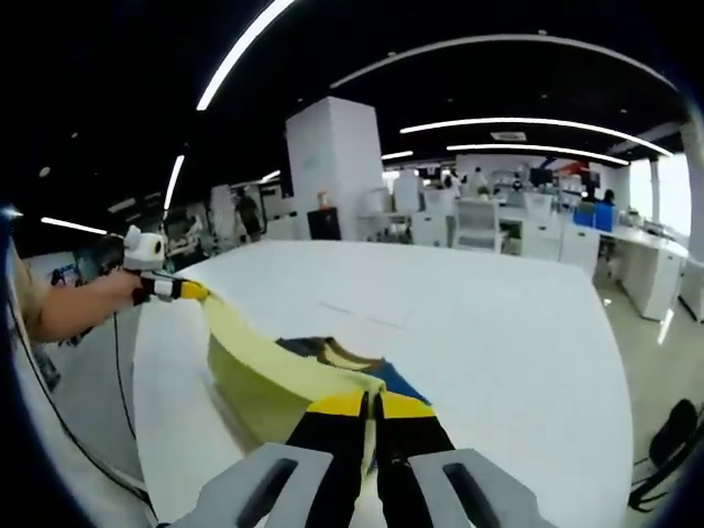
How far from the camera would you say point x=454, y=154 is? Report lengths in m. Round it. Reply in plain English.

About 5.5 m.

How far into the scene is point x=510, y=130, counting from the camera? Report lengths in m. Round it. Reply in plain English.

Point x=510, y=130 sits about 4.1 m away.

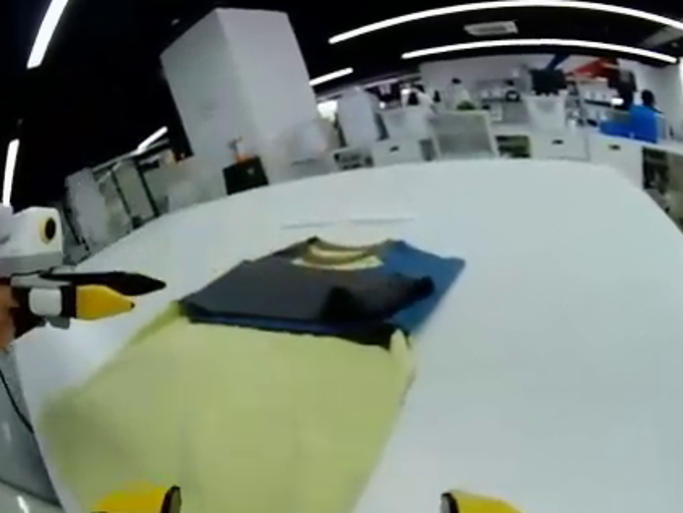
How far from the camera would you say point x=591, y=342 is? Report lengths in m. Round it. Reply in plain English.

About 0.2 m.

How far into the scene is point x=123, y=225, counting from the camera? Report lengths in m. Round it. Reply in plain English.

Point x=123, y=225 sits about 4.7 m away.

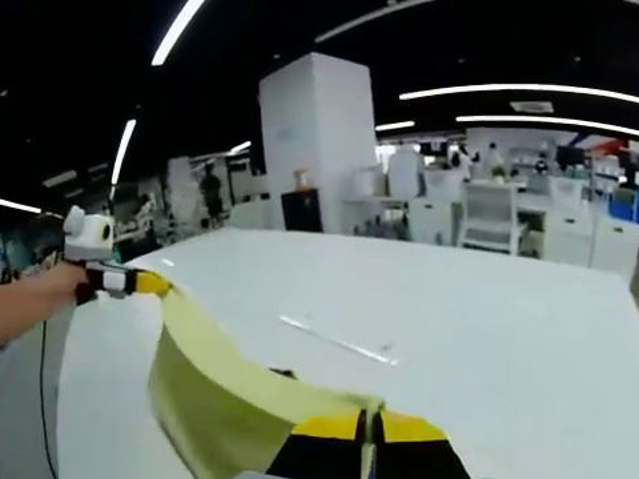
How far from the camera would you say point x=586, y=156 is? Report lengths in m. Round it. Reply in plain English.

About 3.5 m.

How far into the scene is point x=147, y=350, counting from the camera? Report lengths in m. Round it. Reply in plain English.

Point x=147, y=350 sits about 0.5 m away.

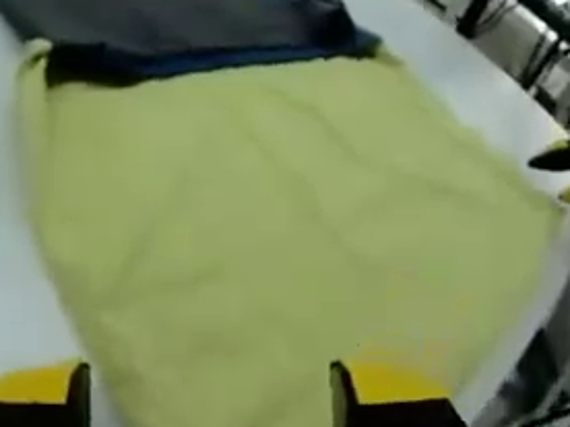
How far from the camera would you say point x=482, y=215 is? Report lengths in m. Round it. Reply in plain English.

About 0.3 m.

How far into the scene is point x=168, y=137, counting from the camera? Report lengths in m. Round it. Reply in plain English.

Point x=168, y=137 sits about 0.2 m away.

